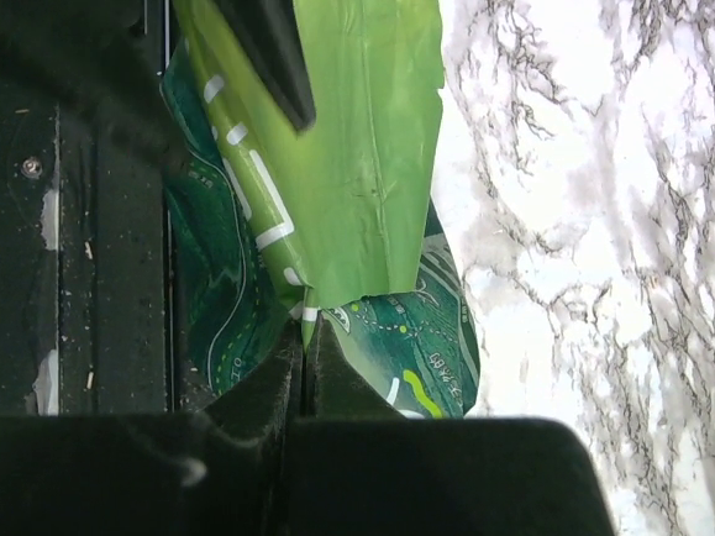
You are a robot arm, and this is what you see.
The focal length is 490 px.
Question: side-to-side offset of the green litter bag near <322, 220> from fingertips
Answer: right by 0.4 cm

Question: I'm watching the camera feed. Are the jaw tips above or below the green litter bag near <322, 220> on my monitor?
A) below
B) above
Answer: A)

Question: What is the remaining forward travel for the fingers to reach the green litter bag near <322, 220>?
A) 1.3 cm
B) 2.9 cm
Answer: B)

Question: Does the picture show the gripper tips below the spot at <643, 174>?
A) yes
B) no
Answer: A)

